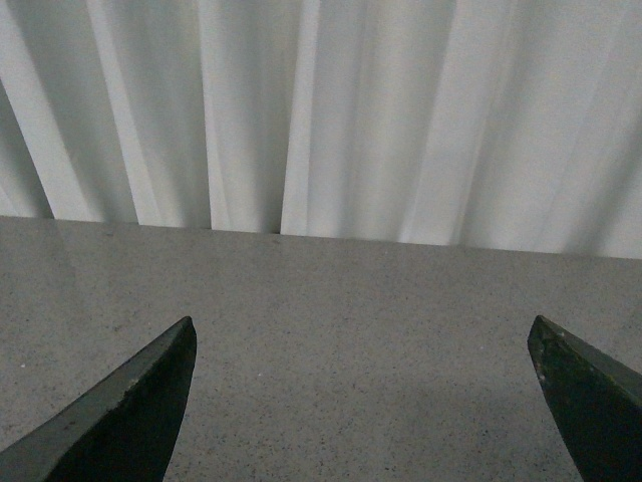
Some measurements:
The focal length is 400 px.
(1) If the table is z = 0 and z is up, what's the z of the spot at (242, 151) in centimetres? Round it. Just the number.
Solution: 15
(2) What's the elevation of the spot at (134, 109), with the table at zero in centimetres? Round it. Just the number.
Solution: 21
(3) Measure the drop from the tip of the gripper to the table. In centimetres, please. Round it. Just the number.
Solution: 28
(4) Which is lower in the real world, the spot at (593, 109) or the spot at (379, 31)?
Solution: spot at (593, 109)
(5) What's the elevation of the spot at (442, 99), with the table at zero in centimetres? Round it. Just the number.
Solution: 24
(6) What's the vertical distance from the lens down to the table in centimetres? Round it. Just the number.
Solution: 35
